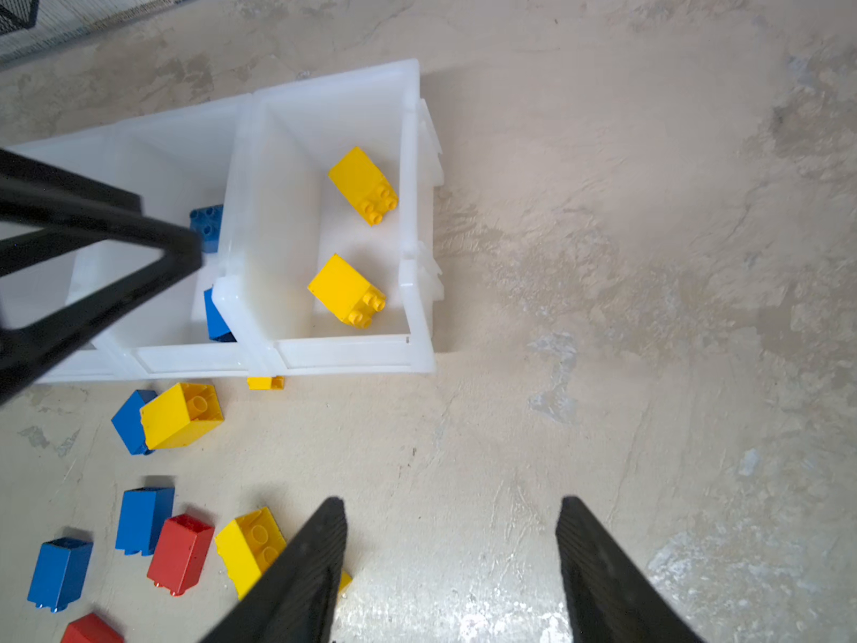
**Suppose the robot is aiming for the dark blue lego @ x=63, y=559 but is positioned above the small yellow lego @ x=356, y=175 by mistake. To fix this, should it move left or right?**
left

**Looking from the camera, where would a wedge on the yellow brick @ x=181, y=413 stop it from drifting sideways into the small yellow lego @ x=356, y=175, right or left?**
right

